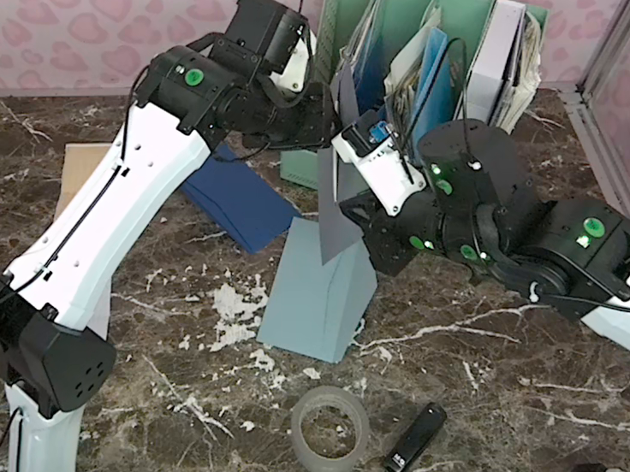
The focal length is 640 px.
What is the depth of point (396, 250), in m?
0.603
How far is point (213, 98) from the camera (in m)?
0.508
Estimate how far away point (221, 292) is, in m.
0.969
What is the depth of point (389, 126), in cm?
56.3
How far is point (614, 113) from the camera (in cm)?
121.6
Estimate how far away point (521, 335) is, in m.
0.921
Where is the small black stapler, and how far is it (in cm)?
(418, 435), 80.9 cm
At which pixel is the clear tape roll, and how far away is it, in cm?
(330, 426), 84.5 cm
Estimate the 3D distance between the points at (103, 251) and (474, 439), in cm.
61.3
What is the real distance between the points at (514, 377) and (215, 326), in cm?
42.2
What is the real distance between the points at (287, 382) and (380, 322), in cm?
16.4
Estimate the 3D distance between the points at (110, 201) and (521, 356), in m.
0.686
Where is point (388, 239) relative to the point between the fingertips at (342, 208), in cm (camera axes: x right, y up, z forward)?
2.8, -2.0, -9.8
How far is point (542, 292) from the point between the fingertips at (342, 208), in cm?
25.8
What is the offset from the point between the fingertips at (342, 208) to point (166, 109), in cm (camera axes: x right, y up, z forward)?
-16.7, 9.7, -18.0
